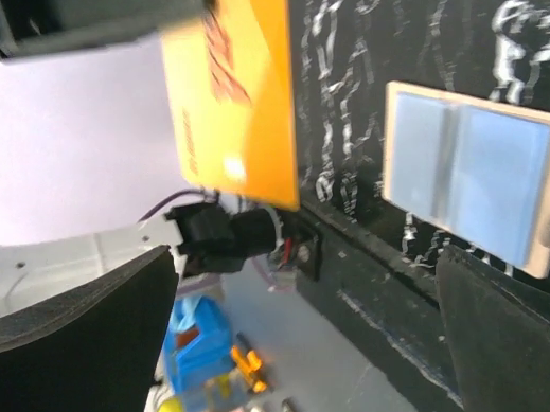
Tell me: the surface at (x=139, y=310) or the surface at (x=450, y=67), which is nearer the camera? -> surface at (x=139, y=310)
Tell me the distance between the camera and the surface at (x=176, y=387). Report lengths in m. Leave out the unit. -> 0.945
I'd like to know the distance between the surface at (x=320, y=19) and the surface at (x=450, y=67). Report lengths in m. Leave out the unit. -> 0.172
